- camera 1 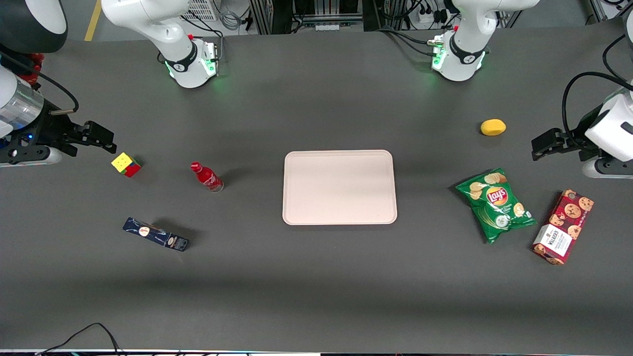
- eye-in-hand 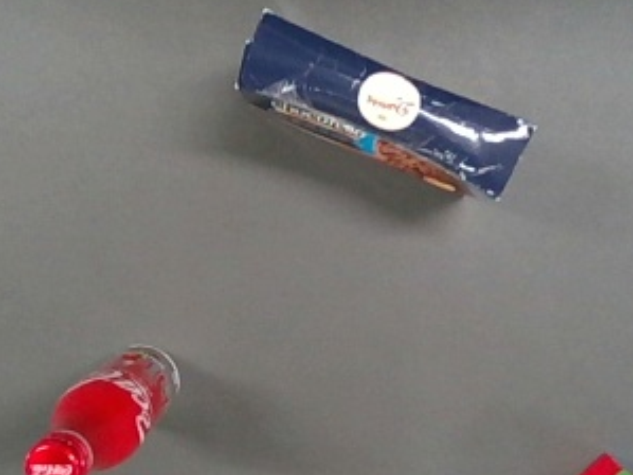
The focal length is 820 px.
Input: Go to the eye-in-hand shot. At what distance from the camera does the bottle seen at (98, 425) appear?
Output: approx. 0.43 meters
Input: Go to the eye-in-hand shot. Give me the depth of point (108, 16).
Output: approx. 0.55 meters
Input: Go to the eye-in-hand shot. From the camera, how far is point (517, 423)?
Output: approx. 0.57 meters
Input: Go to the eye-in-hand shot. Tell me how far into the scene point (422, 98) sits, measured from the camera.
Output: approx. 0.42 meters
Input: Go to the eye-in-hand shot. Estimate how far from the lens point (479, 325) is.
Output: approx. 0.56 meters
